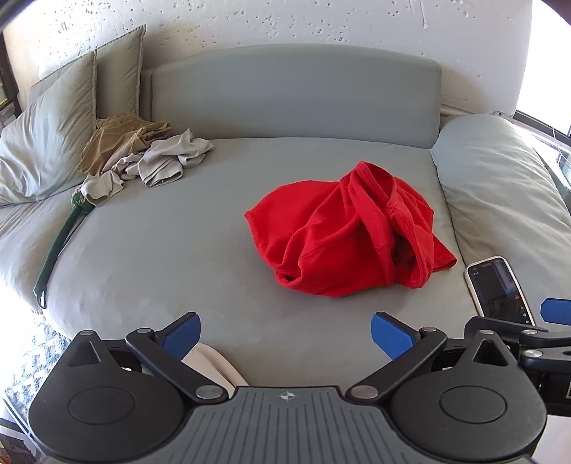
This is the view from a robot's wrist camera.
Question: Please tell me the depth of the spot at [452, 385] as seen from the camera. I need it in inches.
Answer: approximately 2.1 inches

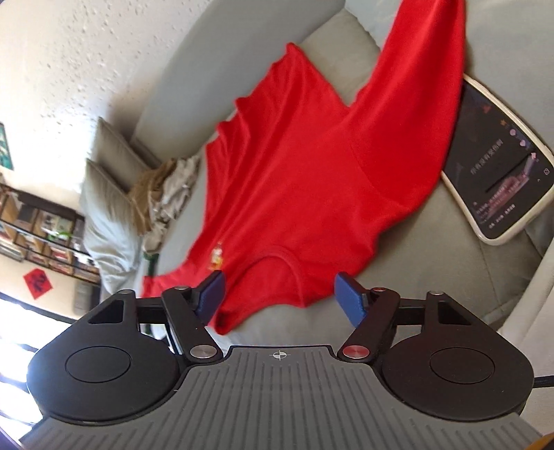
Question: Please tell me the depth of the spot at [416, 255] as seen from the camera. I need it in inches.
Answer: approximately 7.6 inches

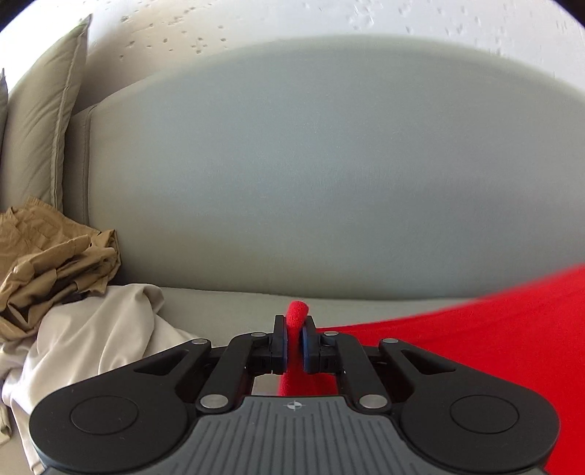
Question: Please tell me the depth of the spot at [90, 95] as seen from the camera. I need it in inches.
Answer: approximately 13.0 inches

